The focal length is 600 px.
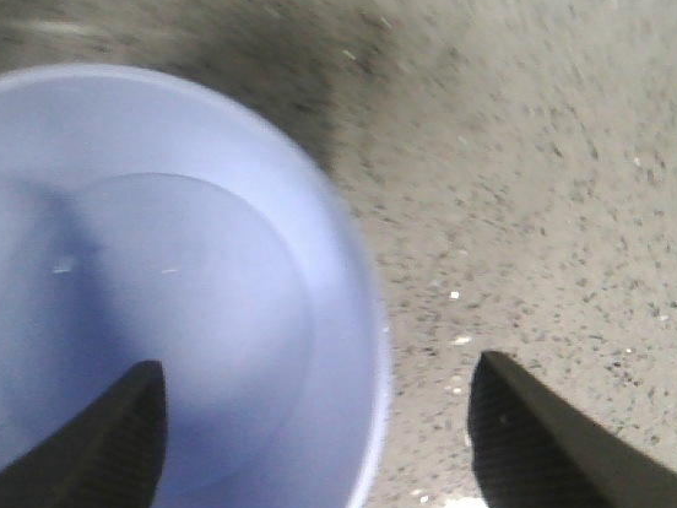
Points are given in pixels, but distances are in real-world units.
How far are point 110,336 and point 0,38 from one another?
0.380ft

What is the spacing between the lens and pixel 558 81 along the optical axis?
218 millimetres

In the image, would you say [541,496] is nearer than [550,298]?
Yes

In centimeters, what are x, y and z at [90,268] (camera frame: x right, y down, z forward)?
(-8.4, 0.5, 20.1)

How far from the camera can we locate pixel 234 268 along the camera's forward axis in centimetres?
20.9

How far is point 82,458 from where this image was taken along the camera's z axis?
7.9cm

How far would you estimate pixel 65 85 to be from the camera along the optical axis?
0.479ft

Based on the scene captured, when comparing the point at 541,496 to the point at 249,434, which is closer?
the point at 541,496

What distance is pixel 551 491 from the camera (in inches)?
3.31

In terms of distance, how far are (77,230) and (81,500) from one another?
0.439ft

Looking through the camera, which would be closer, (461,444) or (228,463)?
(228,463)

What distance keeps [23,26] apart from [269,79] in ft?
0.299

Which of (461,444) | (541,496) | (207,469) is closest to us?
(541,496)

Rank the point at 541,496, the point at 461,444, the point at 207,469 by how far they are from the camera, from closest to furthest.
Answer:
the point at 541,496 < the point at 207,469 < the point at 461,444

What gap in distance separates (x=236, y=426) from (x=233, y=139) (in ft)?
0.320

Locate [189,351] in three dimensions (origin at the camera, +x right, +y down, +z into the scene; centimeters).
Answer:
(-5.2, 3.4, 21.0)

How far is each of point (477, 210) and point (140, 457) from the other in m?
0.154

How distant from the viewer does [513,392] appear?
97 mm

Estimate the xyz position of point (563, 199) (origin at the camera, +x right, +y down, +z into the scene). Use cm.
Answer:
(8.1, -2.0, 21.8)

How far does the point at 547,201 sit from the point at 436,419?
8.8 centimetres

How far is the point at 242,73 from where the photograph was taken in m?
0.214

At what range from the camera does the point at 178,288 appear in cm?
20.9

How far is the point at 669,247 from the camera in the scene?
0.219 m
